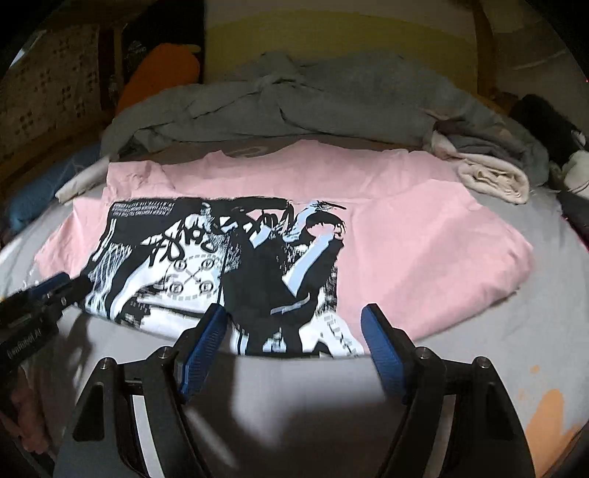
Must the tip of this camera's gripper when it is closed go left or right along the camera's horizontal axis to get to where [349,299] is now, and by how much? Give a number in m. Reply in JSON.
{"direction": "right", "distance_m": 0.031}

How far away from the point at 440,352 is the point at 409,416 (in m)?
0.077

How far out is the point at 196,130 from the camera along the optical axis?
21.61 inches

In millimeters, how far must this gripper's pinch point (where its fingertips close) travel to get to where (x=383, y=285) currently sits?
56

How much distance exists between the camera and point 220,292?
0.130m

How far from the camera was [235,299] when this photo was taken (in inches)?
4.98

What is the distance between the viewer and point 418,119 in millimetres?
395

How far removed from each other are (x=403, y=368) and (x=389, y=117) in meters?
0.507

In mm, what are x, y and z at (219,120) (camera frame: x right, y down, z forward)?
(-207, -358, 540)

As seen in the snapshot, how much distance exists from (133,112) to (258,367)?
2.806ft

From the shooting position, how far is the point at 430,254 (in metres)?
0.139

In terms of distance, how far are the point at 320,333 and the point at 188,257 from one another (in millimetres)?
105

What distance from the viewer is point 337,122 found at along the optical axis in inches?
17.48

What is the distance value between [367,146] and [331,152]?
124 millimetres

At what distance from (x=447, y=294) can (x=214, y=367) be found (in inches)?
5.56

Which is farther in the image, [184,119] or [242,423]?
[184,119]

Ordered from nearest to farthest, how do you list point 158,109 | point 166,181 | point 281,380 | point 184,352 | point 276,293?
1. point 184,352
2. point 281,380
3. point 276,293
4. point 166,181
5. point 158,109

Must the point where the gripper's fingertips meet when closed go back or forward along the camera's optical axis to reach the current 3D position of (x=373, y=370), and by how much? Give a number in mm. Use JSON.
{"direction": "back", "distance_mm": 30}

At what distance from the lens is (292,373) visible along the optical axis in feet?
0.329

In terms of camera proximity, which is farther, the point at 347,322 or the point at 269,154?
the point at 269,154

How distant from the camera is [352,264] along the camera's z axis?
14.3 centimetres

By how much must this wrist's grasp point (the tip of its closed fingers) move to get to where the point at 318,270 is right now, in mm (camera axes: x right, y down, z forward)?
(15, -23, 10)

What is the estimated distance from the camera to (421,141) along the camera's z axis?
15.57 inches

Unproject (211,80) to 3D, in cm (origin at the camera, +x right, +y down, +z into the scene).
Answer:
(-39.5, -80.8, 81.9)

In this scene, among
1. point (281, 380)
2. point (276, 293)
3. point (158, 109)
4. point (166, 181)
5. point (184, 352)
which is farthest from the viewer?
point (158, 109)

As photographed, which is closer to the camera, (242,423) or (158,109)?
(242,423)

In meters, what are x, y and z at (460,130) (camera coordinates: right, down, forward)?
(0.262, -0.183, 0.243)
